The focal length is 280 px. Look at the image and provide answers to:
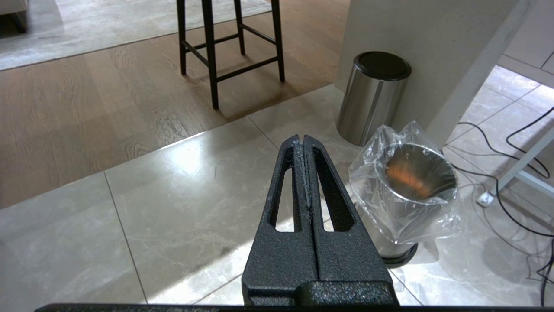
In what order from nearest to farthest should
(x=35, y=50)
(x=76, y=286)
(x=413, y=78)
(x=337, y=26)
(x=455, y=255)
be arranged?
(x=76, y=286) < (x=455, y=255) < (x=413, y=78) < (x=35, y=50) < (x=337, y=26)

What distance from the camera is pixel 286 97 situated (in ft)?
4.655

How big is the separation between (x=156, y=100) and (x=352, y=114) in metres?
0.946

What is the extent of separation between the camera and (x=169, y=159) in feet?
3.608

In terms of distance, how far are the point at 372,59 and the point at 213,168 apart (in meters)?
0.718

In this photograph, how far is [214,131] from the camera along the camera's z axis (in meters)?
1.226

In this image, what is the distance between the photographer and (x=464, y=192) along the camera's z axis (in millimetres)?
1021

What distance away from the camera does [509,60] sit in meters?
1.625

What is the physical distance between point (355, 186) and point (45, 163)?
3.792ft

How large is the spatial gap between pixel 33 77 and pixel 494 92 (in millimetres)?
2463

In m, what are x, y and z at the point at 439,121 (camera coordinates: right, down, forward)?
(0.607, -0.150, 1.046)

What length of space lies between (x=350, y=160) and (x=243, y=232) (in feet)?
1.689

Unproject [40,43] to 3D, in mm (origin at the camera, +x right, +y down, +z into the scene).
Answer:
(-1480, -738, 1735)

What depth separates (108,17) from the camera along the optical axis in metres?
2.040

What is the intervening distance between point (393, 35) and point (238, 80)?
2.643 feet

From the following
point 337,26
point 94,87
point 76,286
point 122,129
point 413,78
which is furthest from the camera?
point 337,26

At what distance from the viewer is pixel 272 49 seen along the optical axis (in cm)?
178.3

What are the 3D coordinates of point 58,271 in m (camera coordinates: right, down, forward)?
(-0.622, 0.310, 0.790)

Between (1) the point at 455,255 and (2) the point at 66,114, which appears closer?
(1) the point at 455,255

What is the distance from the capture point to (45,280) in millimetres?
775

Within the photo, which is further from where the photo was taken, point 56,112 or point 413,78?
point 56,112

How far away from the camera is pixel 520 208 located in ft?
3.214
